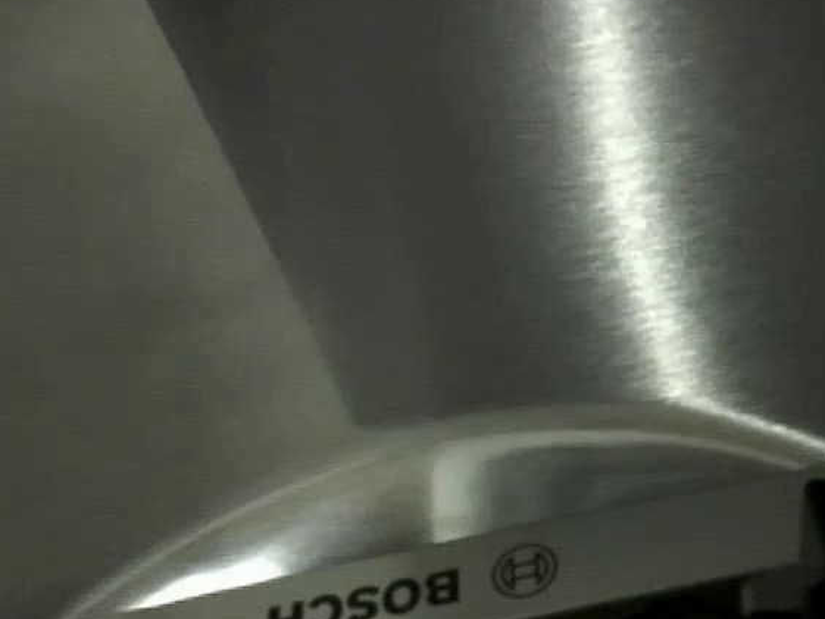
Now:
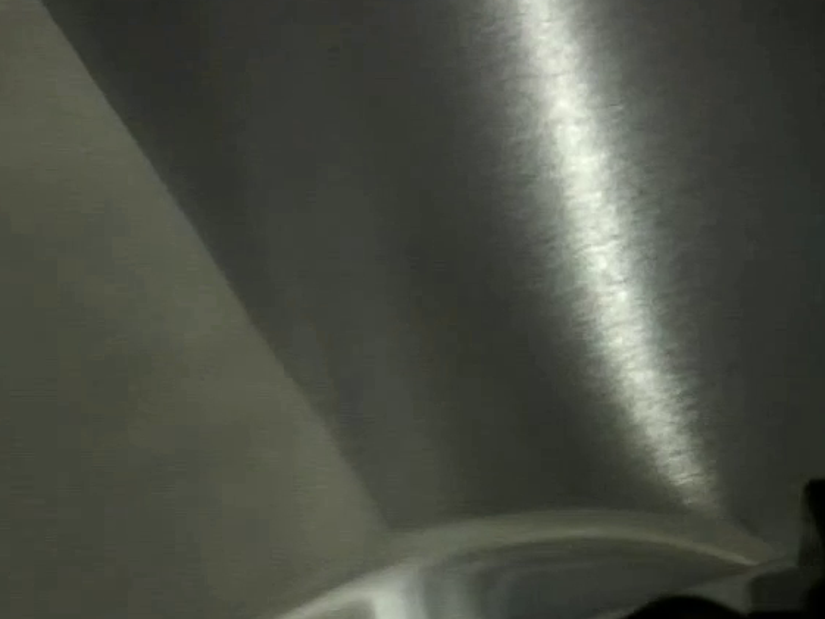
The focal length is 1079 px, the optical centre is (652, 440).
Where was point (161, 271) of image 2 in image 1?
[191, 146]
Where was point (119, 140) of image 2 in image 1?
[163, 26]
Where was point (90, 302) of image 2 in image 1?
[112, 170]
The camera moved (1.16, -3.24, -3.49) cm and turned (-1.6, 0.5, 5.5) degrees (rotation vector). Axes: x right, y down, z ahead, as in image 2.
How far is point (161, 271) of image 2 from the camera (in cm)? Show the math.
In image 1: (191, 146)
Lens distortion: small
Without the rotation = (191, 146) rotated by (1.6, -0.5, -5.5) degrees = (148, 159)
Disparity in y = 159 - 271 = -112 px
Pixels from centre = 159 - 440 = -281 px
Depth = (focal length * move down - pixels from centre * move ahead) / disparity = (1079 * (-3.24) - (-281) * (-3.49)) / (-112) = (-3495.96 - 980.69) / (-112) = -4476.65 / (-112) = 40.0 cm
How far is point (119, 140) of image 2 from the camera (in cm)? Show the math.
In image 1: (163, 26)
Lens distortion: small
Without the rotation = (163, 26) rotated by (1.6, -0.5, -5.5) degrees = (107, 40)
Disparity in y = 40 - 140 = -100 px
Pixels from centre = 40 - 440 = -400 px
Depth = (focal length * move down - pixels from centre * move ahead) / disparity = (1079 * (-3.24) - (-400) * (-3.49)) / (-100) = (-3495.96 - 1396) / (-100) = -4891.96 / (-100) = 48.9 cm
